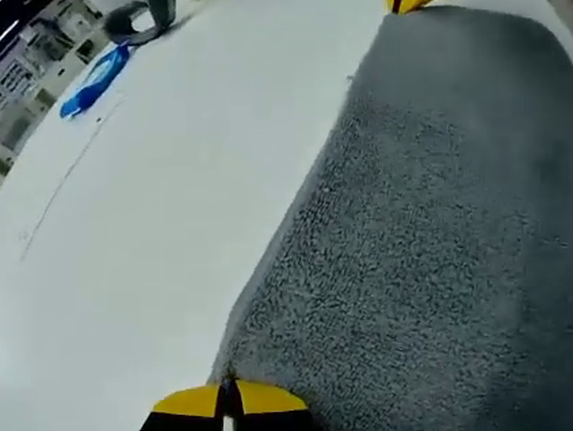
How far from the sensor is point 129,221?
19.7cm

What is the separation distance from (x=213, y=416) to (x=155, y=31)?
0.605 meters

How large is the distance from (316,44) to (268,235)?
0.191 m

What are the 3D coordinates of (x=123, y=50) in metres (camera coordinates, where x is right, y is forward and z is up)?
(-0.310, 0.448, 0.355)

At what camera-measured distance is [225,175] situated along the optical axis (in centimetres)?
18.3

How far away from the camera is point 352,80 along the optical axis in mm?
179

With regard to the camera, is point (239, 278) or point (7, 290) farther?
point (7, 290)

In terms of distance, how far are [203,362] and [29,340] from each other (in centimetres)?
23.7

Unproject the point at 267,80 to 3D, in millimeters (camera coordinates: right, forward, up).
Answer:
(-12, 222, 113)

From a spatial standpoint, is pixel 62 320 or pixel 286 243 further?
pixel 62 320

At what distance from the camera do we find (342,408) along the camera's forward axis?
0.310 ft

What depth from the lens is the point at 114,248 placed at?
0.624 feet

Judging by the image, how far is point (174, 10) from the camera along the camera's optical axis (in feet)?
1.382

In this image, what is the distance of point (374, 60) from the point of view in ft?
0.591

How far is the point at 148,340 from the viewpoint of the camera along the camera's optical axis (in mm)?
143

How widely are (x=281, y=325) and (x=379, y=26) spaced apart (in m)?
0.252

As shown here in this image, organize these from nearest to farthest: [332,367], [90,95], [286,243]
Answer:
1. [332,367]
2. [286,243]
3. [90,95]

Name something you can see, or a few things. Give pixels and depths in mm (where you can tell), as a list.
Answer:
- dark headset (142, 18)
- grey towel (469, 235)
- white table (156, 180): 208 mm
- blue packet (92, 81): 410 mm
